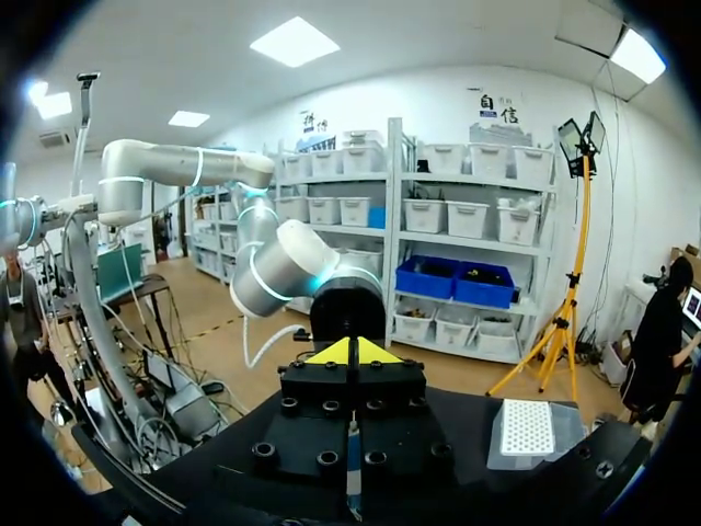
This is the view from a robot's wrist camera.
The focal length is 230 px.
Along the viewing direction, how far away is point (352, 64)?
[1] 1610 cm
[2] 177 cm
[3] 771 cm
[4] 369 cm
2
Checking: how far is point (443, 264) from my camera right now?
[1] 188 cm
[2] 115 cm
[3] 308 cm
1
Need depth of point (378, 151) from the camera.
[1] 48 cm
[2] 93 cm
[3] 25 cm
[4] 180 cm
4
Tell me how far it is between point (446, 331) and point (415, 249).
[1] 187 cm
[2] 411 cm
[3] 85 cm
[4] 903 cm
3
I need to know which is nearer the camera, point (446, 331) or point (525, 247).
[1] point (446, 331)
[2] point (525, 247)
2
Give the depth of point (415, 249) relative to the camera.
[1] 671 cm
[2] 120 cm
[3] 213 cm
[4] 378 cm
3
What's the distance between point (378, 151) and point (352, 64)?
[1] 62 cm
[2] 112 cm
2
